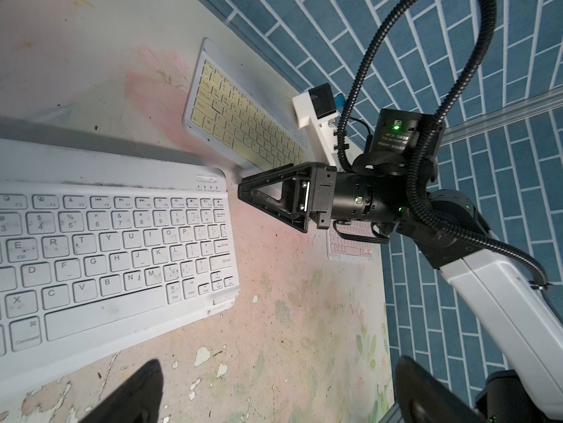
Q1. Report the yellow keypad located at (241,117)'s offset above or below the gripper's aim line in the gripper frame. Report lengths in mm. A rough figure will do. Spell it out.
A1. Up sixty-one millimetres.

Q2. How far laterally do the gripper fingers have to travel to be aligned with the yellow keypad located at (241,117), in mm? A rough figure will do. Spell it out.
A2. Left fifty-nine millimetres.

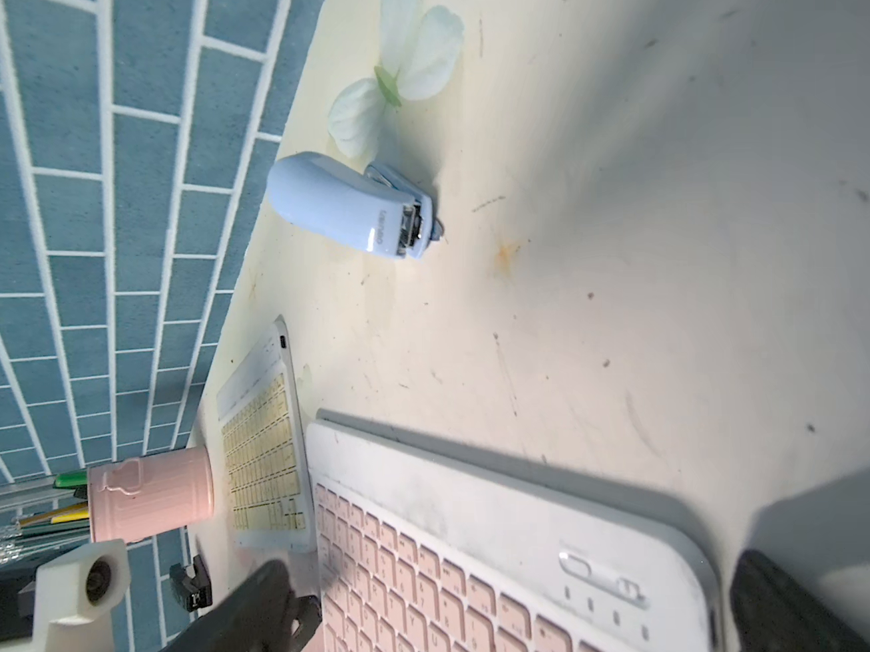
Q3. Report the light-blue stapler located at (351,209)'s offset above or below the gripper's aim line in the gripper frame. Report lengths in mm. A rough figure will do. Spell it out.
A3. Up forty-nine millimetres.

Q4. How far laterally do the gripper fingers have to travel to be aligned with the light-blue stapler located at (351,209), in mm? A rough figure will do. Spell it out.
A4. Left fifty-five millimetres.

